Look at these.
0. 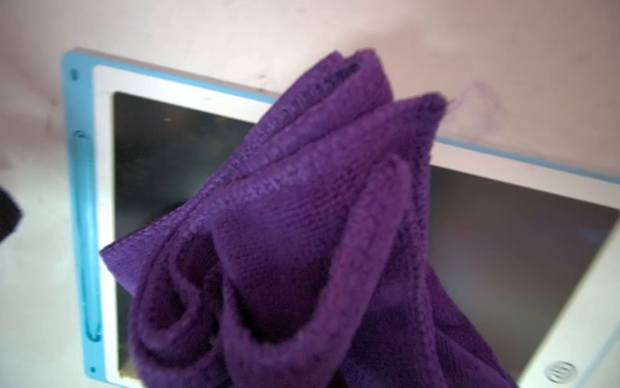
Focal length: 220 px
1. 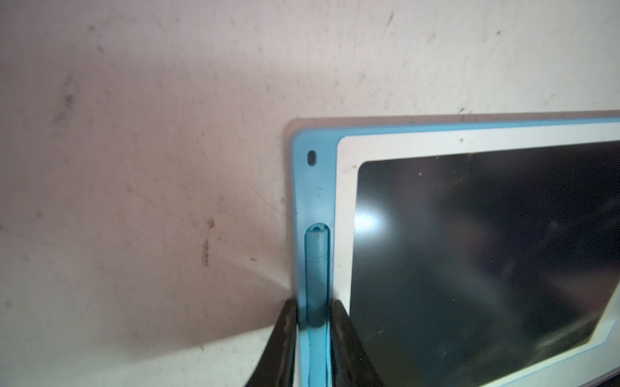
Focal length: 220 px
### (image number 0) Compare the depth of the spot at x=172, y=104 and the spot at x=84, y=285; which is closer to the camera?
spot at x=172, y=104

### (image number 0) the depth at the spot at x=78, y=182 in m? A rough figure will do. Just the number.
0.12

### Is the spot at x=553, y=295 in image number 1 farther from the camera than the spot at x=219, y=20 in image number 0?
Yes.

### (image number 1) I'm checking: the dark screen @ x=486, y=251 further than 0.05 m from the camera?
Yes.

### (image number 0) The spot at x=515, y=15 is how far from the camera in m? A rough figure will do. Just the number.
0.09

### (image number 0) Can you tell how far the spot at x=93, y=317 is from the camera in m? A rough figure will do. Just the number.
0.14

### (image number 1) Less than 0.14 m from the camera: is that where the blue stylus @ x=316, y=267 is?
Yes.

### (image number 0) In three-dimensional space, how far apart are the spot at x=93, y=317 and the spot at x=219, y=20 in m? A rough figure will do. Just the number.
0.18

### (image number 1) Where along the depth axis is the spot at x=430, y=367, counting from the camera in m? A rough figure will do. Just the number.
0.13

